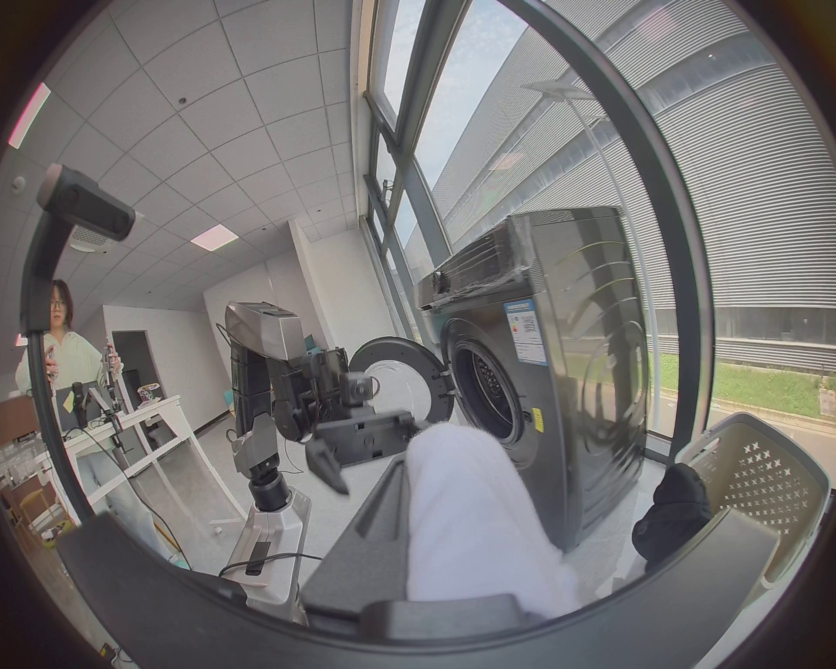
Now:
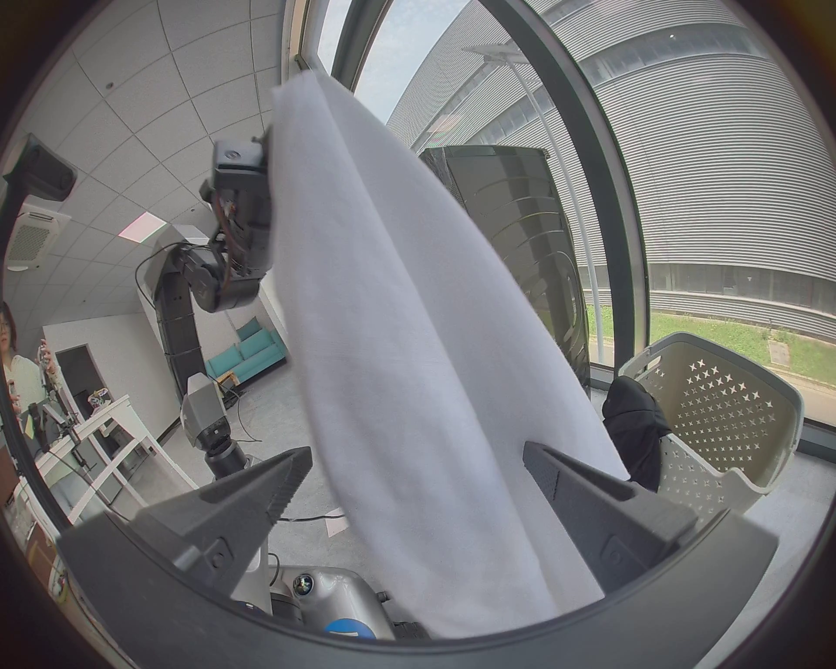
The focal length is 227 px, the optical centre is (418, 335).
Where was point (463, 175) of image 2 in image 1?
[543, 247]
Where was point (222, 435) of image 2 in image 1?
[271, 467]
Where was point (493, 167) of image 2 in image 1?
[571, 235]
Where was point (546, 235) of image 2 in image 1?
[618, 305]
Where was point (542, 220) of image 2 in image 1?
[615, 288]
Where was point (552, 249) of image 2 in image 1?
[623, 319]
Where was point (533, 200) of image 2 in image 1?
[607, 267]
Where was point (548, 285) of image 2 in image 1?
[617, 358]
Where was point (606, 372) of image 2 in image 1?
[663, 442]
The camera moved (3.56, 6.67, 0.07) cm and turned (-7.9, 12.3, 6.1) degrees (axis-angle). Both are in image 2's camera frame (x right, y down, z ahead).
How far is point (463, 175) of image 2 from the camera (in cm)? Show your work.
In image 1: (543, 247)
Lens distortion: too large to triangulate
Depth by eye ≈ 33.1 cm
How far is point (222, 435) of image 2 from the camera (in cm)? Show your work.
In image 1: (271, 467)
Lens distortion: too large to triangulate
Depth by eye ≈ 34.7 cm
